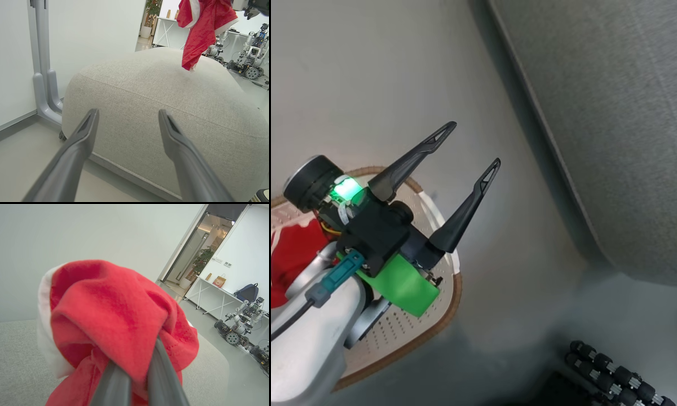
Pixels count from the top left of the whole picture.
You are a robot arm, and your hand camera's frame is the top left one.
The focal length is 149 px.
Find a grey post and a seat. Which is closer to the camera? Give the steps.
Grey post: pixel (42, 70), depth: about 62.9 cm
Seat: pixel (160, 101), depth: about 35.5 cm
Comparison: 35.5 < 62.9
Answer: seat
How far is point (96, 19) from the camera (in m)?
0.78
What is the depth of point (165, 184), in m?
0.39
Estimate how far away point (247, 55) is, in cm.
271.7
